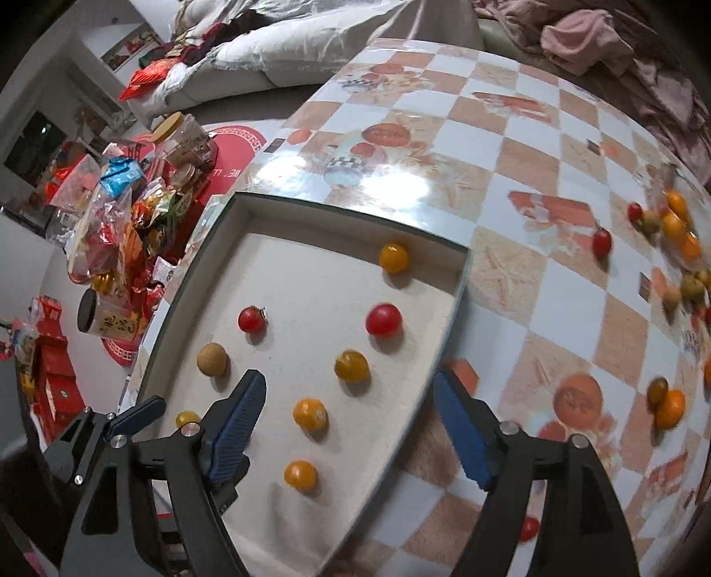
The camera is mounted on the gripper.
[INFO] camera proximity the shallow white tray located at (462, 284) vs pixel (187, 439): pixel (187, 439)
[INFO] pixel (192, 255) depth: 26.4 cm
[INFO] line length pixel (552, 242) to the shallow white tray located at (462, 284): 11.0 cm
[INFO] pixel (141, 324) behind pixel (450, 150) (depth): 27.9 cm
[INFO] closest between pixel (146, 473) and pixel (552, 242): pixel (146, 473)
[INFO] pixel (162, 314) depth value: 25.3 cm
